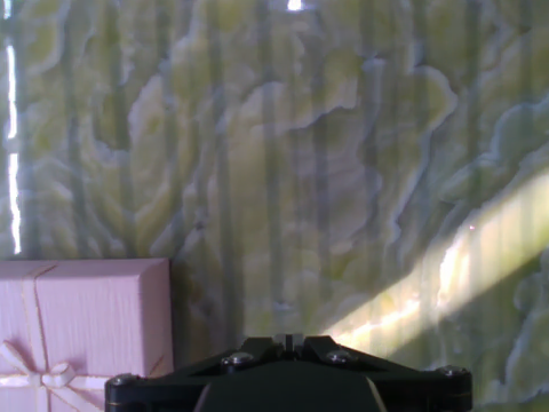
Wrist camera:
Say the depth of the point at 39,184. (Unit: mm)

Approximately 433 millimetres.

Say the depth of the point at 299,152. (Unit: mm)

Approximately 410 millimetres.

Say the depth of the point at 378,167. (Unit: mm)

Approximately 405 millimetres.

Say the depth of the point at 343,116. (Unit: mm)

Approximately 403 millimetres.

